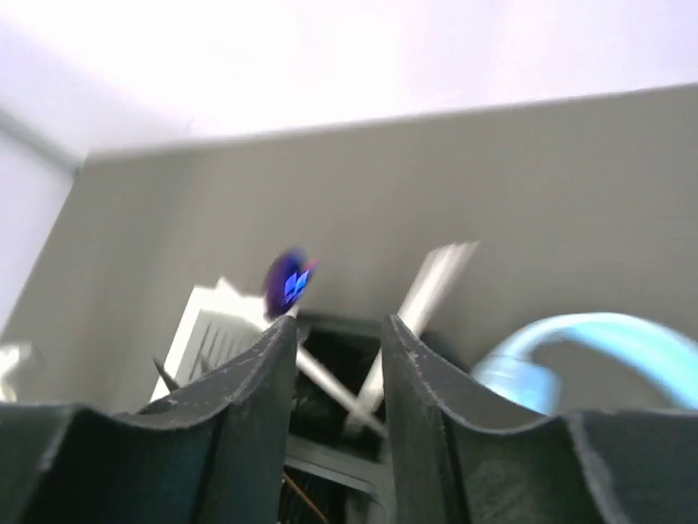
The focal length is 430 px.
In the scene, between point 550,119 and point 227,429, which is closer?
point 227,429

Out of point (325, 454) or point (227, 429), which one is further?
point (325, 454)

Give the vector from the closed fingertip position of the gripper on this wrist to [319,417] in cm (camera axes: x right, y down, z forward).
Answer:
(-1.7, 8.6, 14.9)

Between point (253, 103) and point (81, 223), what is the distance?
375 millimetres

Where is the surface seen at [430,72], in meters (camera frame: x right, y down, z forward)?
(0.088, -0.208, 0.459)

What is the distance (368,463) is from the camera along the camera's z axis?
0.256 metres

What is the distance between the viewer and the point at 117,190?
27.64 inches

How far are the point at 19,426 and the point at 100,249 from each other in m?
0.718

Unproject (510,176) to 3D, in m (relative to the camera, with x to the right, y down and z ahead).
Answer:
(0.168, -0.092, 0.441)

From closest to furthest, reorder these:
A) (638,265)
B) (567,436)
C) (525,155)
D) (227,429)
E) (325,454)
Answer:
(567,436)
(227,429)
(325,454)
(638,265)
(525,155)

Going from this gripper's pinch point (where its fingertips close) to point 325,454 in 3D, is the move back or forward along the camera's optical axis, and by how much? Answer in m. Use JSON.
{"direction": "forward", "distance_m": 0.120}

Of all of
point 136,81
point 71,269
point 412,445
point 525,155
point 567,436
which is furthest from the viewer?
point 71,269

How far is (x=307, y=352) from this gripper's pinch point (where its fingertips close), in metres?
0.169

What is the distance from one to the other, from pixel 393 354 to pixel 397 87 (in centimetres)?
44.5

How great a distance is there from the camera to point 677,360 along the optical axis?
294mm

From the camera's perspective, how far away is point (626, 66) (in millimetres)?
402

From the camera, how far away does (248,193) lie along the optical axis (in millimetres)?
578

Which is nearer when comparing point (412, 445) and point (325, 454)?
point (412, 445)

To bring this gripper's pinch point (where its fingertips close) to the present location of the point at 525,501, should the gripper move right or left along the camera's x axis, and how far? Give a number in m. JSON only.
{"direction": "right", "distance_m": 0.020}

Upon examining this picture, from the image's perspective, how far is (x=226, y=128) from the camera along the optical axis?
2.075 ft

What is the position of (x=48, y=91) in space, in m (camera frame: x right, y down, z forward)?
(-0.452, -0.262, 0.636)

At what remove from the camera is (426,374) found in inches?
3.59

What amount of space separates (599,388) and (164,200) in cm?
60.2

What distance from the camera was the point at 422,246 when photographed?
1.470 ft

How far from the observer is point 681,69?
1.294ft

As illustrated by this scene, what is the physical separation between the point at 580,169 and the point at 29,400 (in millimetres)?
740

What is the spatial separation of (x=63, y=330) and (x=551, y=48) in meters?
0.707
